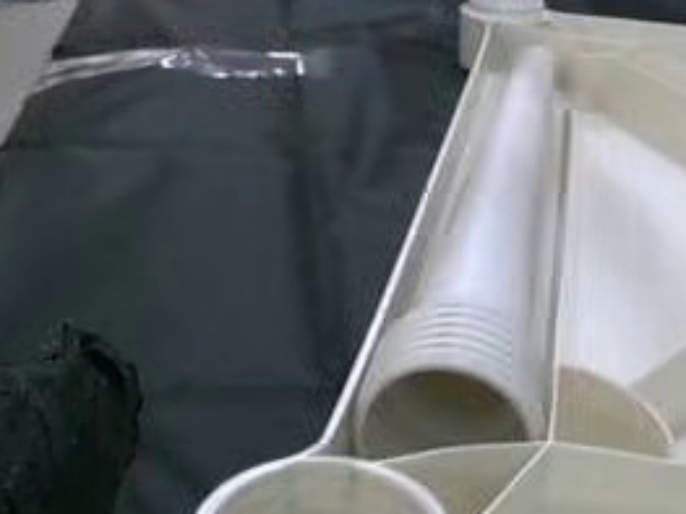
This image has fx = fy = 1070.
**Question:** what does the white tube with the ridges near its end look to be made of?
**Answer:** plastic, by the look of it

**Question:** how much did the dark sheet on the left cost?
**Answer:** can't tell from a photo

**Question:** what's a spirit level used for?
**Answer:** it's used to check whether a surface is level or upright.

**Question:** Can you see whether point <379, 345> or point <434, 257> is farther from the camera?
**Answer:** point <434, 257>

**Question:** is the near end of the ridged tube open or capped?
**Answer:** it's open, you can see into it.

